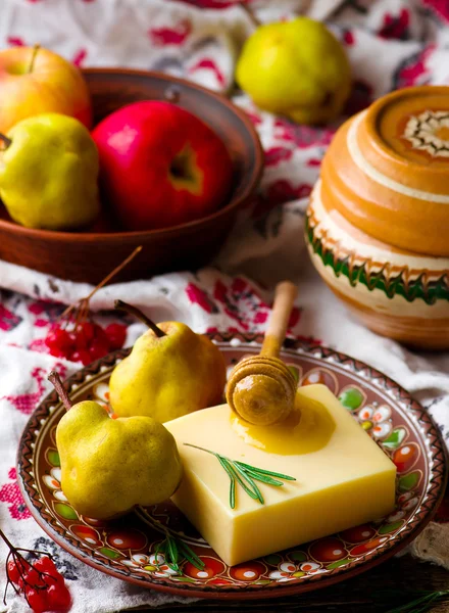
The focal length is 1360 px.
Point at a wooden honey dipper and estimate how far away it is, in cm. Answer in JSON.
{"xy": [266, 371], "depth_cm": 68.7}
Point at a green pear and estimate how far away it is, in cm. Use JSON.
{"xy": [113, 460], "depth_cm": 64.4}
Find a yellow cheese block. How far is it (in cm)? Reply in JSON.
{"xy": [286, 451], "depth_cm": 67.7}
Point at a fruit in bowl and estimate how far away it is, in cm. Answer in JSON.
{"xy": [161, 166], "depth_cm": 85.8}
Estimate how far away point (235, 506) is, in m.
0.645
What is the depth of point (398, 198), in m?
0.771
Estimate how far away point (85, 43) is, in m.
1.098
